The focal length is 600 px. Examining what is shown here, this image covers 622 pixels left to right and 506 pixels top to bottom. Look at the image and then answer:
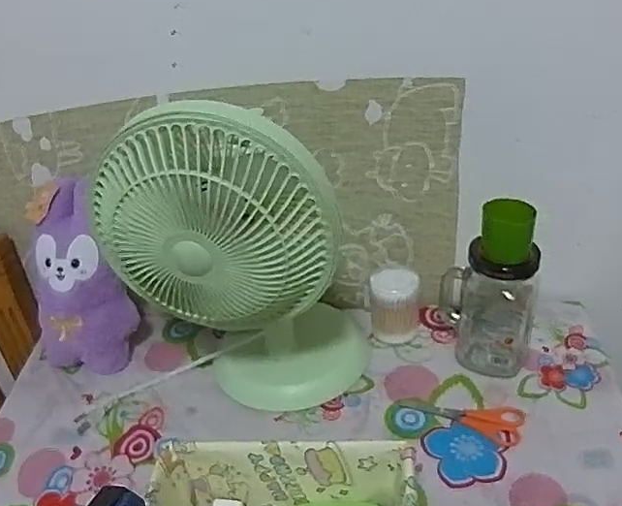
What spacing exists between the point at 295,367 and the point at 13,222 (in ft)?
1.361

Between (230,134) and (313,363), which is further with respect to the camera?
(313,363)

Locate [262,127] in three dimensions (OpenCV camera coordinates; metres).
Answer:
(-0.036, -0.089, 0.418)

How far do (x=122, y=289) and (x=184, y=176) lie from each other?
0.289 m

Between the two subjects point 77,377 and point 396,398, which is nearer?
point 396,398

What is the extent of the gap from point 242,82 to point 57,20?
0.728 feet

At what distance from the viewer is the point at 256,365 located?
2.068ft

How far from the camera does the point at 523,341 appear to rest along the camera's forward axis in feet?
1.873

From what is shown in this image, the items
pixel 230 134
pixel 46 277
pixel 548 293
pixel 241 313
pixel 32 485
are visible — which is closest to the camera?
pixel 230 134

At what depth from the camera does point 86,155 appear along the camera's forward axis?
2.156 feet

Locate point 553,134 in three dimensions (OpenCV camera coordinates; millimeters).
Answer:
(264, -138, 615)

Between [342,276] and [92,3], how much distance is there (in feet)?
1.425

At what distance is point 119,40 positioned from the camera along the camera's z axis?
588 mm

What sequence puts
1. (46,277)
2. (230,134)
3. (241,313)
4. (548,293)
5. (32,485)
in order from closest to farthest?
(230,134) → (241,313) → (32,485) → (46,277) → (548,293)

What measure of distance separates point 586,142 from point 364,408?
0.385 meters

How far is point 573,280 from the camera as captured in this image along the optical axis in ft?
2.328

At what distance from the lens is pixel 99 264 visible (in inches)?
24.96

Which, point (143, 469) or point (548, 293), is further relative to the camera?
point (548, 293)

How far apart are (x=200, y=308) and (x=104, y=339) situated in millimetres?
216

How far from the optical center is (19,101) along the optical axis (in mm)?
623

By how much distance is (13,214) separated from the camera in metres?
0.698

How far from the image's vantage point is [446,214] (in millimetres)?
676

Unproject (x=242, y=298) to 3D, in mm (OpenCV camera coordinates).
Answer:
(-55, 36, 477)
